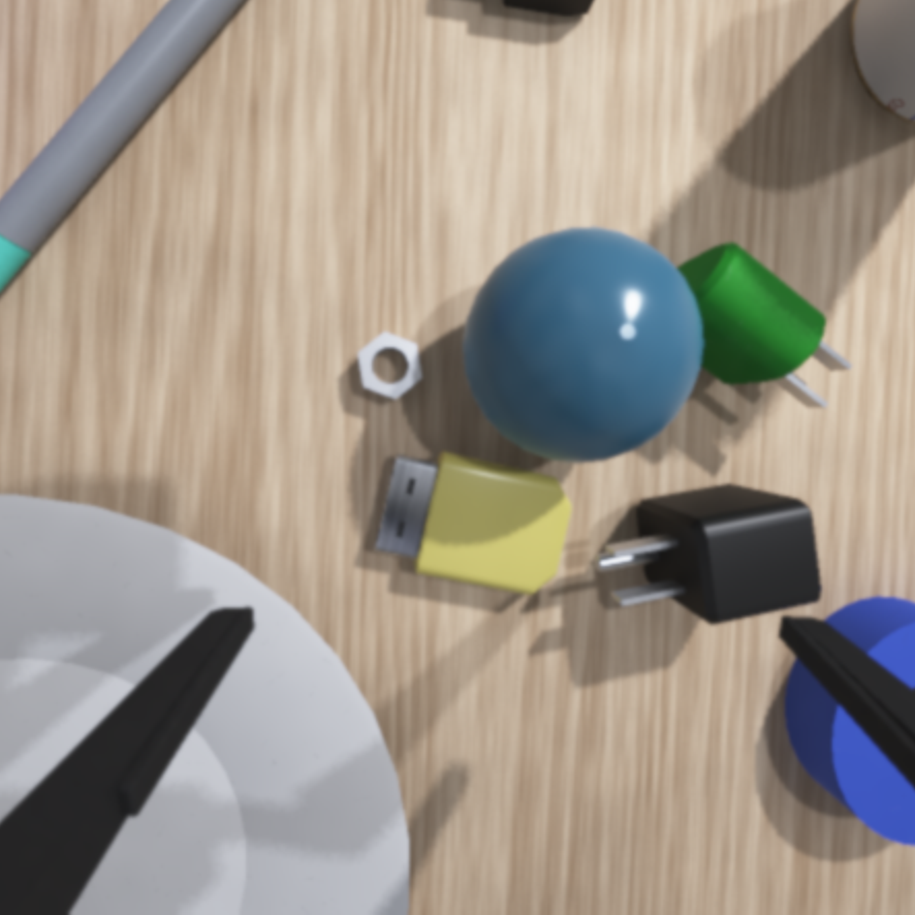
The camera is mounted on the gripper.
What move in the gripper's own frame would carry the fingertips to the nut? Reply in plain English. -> The move that takes the tool tip to the nut, in its own frame, is 3.2 cm left, 4.2 cm up and 6.2 cm forward.
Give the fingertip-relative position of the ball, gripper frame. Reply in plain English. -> The arm brings its fingertips to the ball by translating the gripper 1.4 cm right, 4.6 cm up and 2.1 cm forward.
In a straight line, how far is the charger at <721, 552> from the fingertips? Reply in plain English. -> The charger at <721, 552> sits 6.4 cm from the gripper's fingertips.
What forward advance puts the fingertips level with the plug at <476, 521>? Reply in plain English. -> Looking down the gripper's axis, the fingertips are behind the plug at <476, 521> by 5.2 cm.
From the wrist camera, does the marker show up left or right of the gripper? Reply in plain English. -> The lateral correction needed for the marker is to the left.
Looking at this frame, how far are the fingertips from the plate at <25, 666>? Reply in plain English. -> From the end effector fingertips to the plate it is 13.4 cm.
